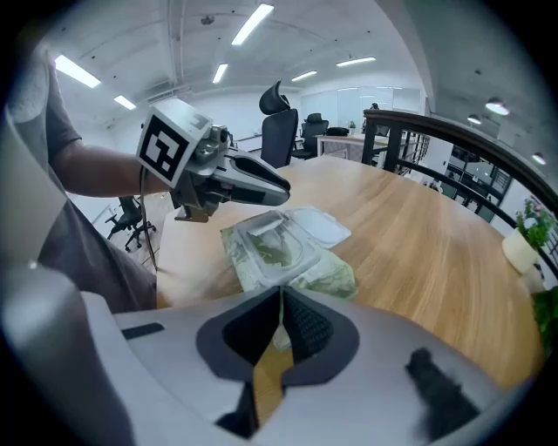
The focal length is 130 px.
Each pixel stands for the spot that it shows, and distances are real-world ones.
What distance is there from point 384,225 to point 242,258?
0.270 meters

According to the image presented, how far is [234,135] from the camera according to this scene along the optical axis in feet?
14.574

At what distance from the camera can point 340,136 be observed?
4.996ft

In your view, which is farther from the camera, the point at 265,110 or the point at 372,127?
the point at 265,110

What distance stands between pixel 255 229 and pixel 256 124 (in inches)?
239.92

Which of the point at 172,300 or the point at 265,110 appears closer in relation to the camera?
the point at 172,300

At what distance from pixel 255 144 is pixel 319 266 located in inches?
230.06

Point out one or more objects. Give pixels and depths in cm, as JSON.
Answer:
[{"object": "pack", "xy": [280, 253], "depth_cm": 12.8}]

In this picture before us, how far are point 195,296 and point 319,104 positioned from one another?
643.6 cm

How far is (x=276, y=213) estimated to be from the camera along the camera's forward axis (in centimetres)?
19.1

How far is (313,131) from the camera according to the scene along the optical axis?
2116 mm

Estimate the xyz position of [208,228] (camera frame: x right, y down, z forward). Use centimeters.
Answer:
(-17.1, 1.2, 28.8)

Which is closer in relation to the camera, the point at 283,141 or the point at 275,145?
the point at 283,141

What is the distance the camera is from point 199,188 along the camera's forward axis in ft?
0.442

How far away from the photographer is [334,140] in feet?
5.021

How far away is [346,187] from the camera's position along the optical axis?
1.185 ft

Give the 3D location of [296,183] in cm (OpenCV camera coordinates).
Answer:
(4.8, -13.2, 41.9)

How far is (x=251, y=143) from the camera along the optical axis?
186.01 inches
